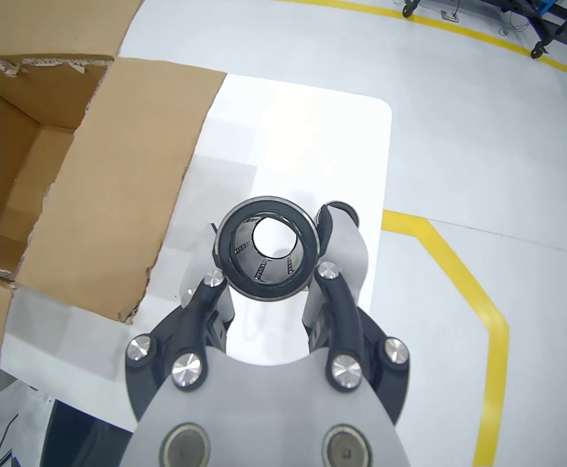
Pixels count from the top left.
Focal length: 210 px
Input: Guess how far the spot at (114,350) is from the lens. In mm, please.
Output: 284 mm.
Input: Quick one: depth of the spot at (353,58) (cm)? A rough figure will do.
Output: 119 cm.
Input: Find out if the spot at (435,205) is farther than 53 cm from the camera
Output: Yes.
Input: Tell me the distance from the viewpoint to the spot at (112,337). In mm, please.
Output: 289 mm.
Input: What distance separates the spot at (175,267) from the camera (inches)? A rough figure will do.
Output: 12 in.
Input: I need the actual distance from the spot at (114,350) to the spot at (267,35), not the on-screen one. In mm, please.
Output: 1695 mm.
